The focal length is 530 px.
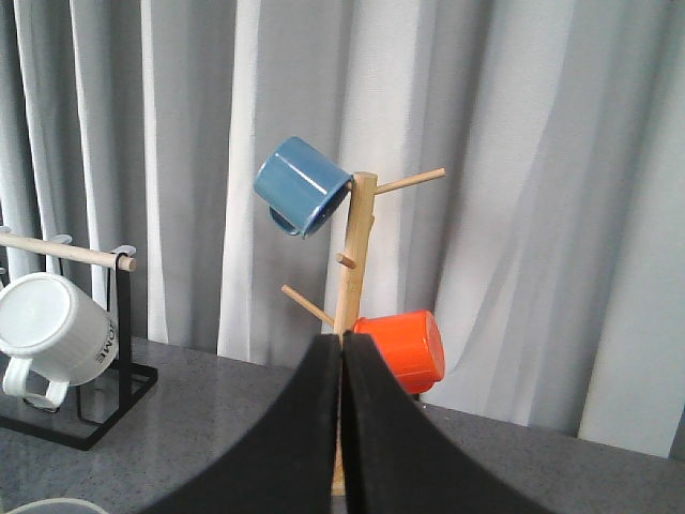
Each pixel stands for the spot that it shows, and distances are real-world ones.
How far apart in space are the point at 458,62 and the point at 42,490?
1.812ft

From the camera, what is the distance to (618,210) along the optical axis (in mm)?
553

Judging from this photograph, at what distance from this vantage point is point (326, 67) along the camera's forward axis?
57.2cm

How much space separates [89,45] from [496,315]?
1.835 ft

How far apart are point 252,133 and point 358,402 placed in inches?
20.79

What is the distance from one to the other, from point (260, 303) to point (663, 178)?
0.46m

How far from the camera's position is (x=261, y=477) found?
0.06 m

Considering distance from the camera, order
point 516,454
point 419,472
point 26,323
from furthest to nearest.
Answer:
point 516,454, point 26,323, point 419,472

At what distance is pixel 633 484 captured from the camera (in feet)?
1.79

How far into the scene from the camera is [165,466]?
0.50 meters

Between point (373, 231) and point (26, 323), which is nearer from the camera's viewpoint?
point (26, 323)

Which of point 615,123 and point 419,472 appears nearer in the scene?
point 419,472

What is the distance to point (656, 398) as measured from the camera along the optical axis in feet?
1.86

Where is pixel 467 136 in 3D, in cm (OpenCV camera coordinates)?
(13.4, -11.3, 55.0)

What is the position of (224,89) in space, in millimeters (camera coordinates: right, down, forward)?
(-133, -180, 615)

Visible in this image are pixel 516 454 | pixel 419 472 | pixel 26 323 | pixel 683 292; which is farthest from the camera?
pixel 516 454

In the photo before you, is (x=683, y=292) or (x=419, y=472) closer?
(x=419, y=472)

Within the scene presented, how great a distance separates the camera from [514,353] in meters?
0.60

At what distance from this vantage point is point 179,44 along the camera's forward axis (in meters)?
0.61

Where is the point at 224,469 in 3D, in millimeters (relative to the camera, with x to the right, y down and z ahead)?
(-14, 27, 65)

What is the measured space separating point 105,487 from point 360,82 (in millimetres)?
454

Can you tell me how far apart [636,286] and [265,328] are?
1.399ft

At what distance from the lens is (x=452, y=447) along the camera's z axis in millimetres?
72
